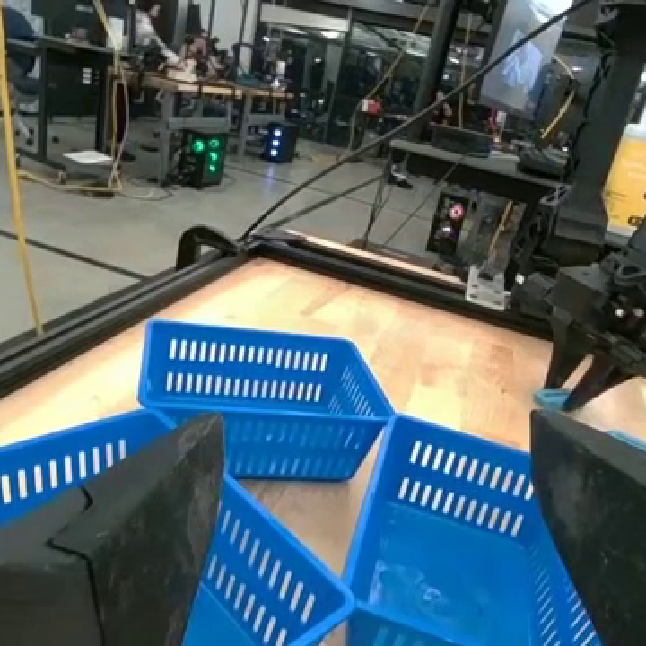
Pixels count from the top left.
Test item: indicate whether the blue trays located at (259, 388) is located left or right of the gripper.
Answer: Left
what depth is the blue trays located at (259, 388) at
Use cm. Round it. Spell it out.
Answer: Forty-five centimetres
